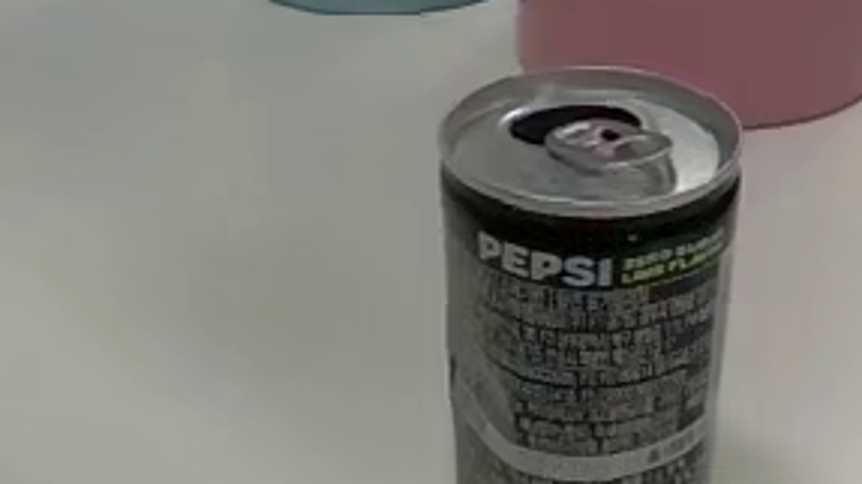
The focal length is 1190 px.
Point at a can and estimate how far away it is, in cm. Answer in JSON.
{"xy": [587, 257], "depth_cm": 18.5}
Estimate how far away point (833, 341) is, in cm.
32.2
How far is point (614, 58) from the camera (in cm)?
42.8
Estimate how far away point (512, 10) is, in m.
0.528
